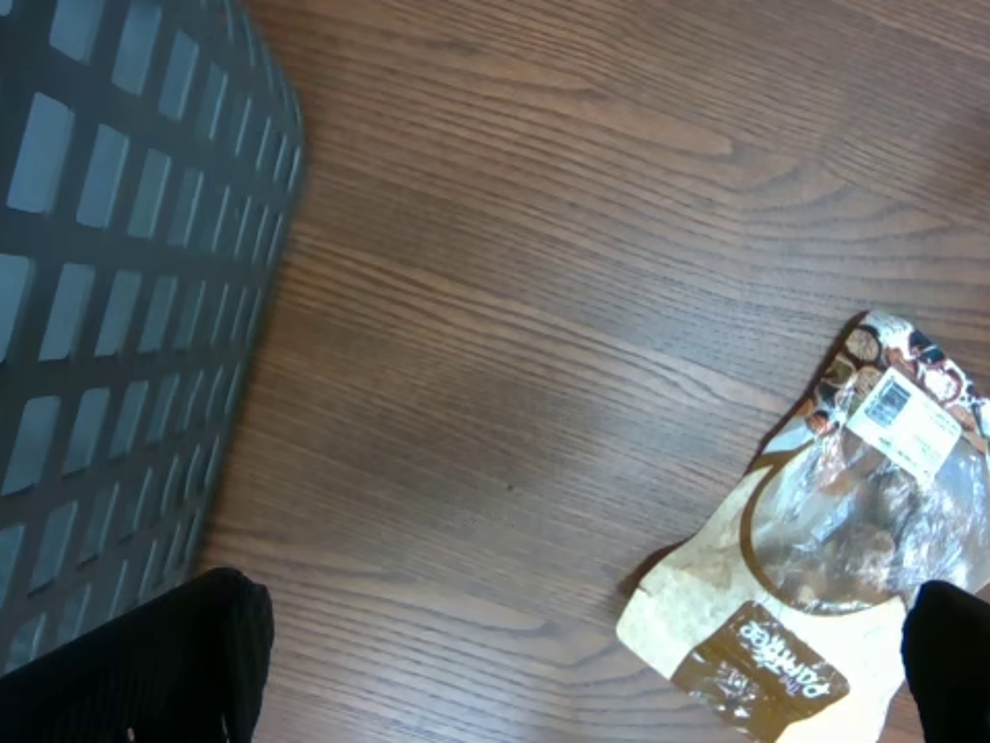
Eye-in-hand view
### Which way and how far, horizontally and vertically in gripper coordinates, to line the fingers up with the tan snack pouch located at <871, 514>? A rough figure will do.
right by 15 cm, down by 15 cm

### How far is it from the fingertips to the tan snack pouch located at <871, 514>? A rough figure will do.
~30 cm

